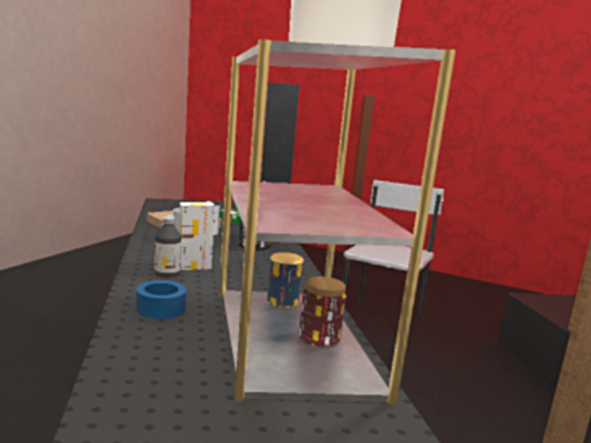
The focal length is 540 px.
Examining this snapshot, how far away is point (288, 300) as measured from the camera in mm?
1214

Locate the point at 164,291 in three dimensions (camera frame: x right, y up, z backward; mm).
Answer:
(-299, -163, -1201)

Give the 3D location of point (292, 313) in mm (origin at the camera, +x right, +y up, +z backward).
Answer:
(-10, -205, -1196)

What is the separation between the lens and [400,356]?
88.4cm

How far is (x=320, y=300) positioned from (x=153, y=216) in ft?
3.353

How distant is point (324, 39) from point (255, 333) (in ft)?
1.837

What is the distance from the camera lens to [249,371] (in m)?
0.925

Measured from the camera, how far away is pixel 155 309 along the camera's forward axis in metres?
1.112

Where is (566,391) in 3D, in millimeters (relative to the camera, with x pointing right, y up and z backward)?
(1027, -665, -2264)

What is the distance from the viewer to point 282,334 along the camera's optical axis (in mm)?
1083

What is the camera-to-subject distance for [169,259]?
135.6 cm

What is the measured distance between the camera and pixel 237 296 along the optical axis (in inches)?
49.70

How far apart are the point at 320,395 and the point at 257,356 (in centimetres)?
15.0

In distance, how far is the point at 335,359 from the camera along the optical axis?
3.309 feet

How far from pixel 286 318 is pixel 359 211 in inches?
11.93

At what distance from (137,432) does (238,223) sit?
1.278m

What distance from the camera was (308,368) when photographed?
96.1cm
